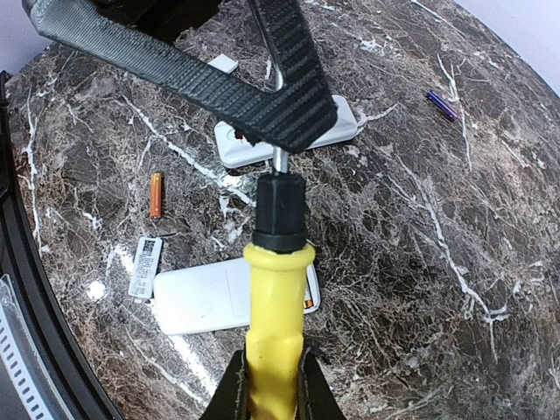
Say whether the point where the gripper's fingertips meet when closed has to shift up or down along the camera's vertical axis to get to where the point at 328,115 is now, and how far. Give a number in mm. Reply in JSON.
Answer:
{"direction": "up", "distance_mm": 75}

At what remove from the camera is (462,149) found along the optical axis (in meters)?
0.273

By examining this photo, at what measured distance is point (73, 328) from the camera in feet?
0.775

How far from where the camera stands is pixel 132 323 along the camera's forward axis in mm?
238

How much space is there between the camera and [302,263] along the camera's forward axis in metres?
0.073

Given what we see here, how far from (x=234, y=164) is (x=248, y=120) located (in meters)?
0.198

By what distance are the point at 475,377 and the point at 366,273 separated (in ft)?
0.511

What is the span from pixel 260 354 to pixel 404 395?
213 millimetres

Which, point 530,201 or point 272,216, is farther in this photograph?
point 530,201

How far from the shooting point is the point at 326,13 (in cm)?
34.1

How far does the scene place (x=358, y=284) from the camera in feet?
0.787

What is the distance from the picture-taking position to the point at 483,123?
28.2cm

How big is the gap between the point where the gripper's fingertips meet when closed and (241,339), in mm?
150

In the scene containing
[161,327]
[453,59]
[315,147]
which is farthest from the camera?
[453,59]

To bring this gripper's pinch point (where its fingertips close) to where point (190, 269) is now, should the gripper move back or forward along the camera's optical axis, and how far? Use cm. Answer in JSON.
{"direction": "forward", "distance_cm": 14.0}

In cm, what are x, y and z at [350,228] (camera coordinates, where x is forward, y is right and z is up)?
(25.5, 6.8, -1.6)

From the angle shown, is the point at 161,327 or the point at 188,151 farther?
the point at 188,151

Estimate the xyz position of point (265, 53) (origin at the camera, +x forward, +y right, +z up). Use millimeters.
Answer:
(320, -7, 184)

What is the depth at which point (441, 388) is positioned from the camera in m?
0.206

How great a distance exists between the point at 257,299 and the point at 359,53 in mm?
337

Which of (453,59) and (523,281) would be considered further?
(453,59)

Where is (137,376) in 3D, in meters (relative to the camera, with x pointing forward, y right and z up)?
(0.223, -0.120, -0.149)

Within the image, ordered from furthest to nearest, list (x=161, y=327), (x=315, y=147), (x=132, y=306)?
1. (x=315, y=147)
2. (x=132, y=306)
3. (x=161, y=327)

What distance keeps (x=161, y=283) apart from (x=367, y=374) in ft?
0.617

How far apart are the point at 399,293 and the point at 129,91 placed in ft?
1.192

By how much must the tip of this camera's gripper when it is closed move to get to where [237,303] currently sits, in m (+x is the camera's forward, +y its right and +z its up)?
(0.129, -0.027, -0.019)

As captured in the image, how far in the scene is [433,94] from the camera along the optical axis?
0.934ft
